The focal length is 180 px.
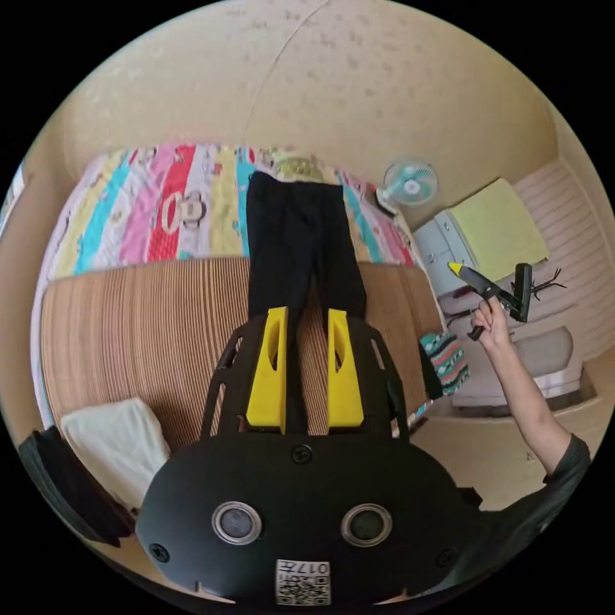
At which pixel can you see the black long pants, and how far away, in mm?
(294, 237), 520 mm

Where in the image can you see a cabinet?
(442, 250)

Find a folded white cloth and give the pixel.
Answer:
[114, 442]

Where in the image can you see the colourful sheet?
(147, 211)

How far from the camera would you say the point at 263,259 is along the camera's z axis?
47.5 cm

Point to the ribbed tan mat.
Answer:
[141,327]

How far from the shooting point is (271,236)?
0.500 metres

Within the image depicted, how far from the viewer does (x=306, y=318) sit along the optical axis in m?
0.498

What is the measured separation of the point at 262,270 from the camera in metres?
0.466

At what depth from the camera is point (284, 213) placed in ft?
1.726

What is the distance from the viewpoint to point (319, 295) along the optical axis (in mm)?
547

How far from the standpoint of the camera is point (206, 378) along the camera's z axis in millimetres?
335
